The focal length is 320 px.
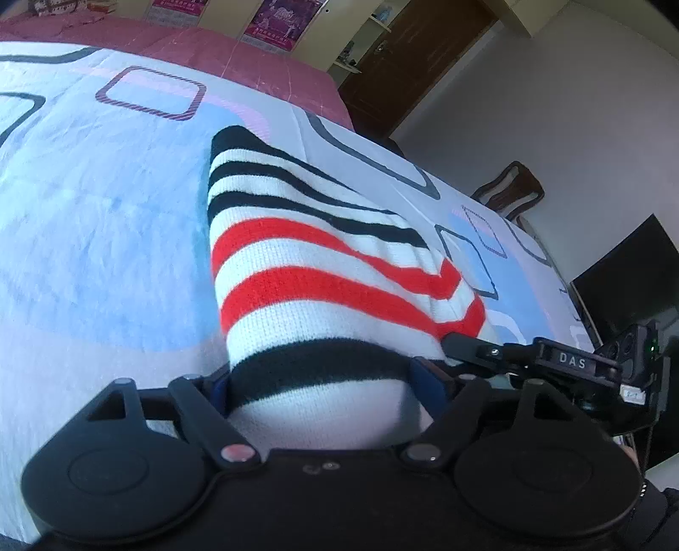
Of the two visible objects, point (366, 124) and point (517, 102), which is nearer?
point (517, 102)

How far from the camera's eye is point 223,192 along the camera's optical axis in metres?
0.169

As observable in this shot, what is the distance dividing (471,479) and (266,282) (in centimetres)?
10.5

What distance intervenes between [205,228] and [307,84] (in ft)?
4.641

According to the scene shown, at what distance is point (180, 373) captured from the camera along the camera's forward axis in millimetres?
131

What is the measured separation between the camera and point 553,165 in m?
1.741

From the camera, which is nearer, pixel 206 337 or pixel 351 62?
pixel 206 337

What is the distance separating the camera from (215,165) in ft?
0.617

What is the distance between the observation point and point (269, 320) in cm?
11.9

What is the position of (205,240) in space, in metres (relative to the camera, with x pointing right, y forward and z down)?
(-0.077, 0.181, -0.029)

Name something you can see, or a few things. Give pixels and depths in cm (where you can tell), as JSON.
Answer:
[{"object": "wooden chair", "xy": [509, 191], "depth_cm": 201.3}, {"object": "patterned bed sheet", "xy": [106, 233], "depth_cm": 14.2}, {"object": "brown door", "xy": [416, 59], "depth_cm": 242.8}, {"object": "dark screen", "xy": [628, 284]}, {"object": "pink bedspread", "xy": [255, 55], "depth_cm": 121.1}, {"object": "white knit garment", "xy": [323, 271], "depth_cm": 14.5}]

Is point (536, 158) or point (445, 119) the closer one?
point (536, 158)

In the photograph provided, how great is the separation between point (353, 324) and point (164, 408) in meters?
0.083

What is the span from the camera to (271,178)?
0.189 metres

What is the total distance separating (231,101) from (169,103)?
0.091 meters

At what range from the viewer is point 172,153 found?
0.671ft

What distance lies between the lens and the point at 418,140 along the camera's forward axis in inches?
115.41

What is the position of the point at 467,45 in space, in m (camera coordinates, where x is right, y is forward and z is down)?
(1.371, 2.301, -2.471)
